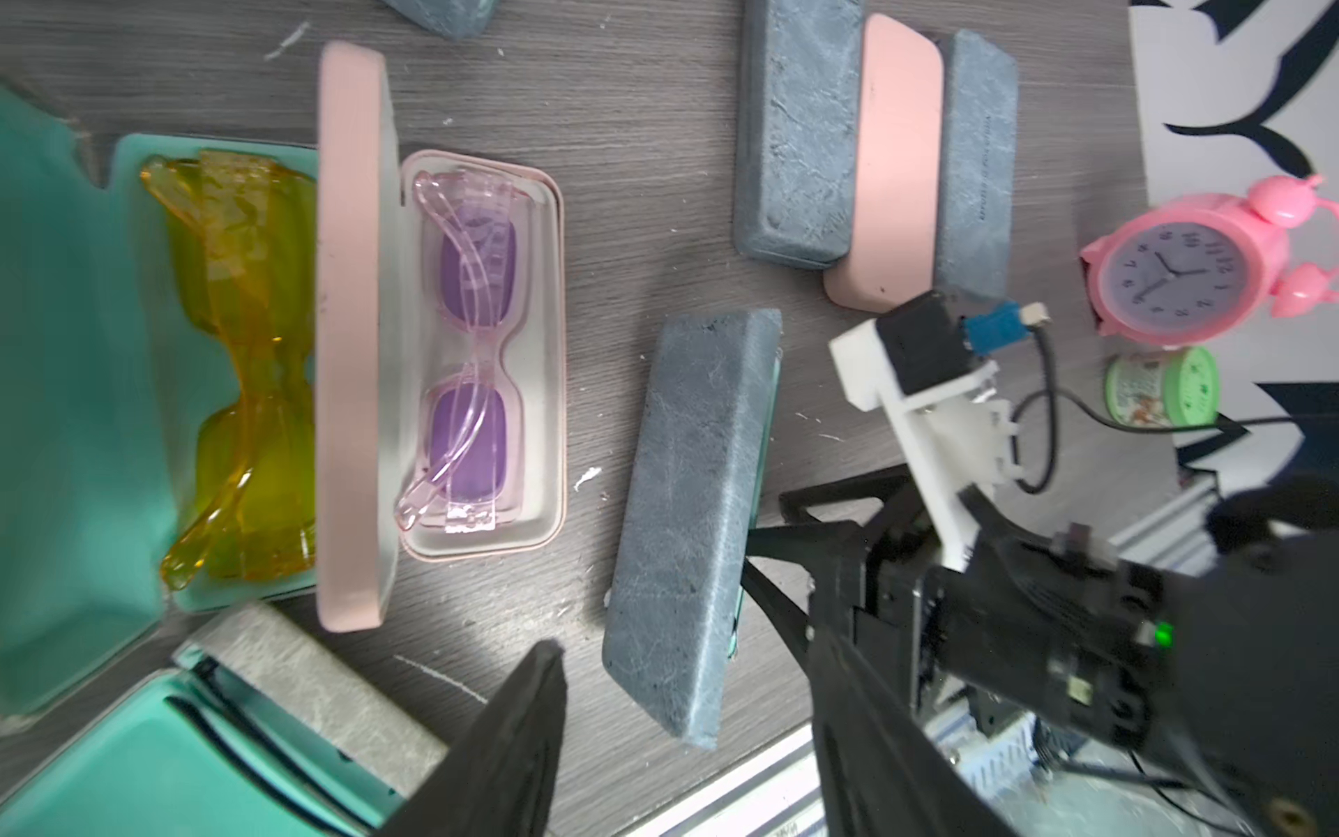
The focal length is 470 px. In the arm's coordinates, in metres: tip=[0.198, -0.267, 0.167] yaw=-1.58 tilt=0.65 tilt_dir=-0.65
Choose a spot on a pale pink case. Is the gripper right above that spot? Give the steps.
Pale pink case: pixel (383, 356)
Going straight down, the gripper lands at: (556, 526)
Error right in the picture ≈ -0.064 m
Error up in the picture ≈ 0.066 m
Picture right, in the arm's axes = (cos(yaw), sin(yaw)) = (cos(-1.58), sin(-1.58)) = (-0.009, -1.000)
Picture up, in the arm's axes = (-sin(yaw), cos(yaw)) = (1.000, -0.009)
Move = error right * picture right + error up * picture up = -0.064 * (-0.009, -1.000) + 0.066 * (1.000, -0.009) = (0.067, 0.063) m
Goal = tip + move = (0.198, -0.267) + (0.067, 0.063) = (0.265, -0.204) m
Length of the move = sqrt(0.067^2 + 0.063^2) = 0.092 m
Lined up (within 0.02 m)? 0.092 >= 0.02, so no
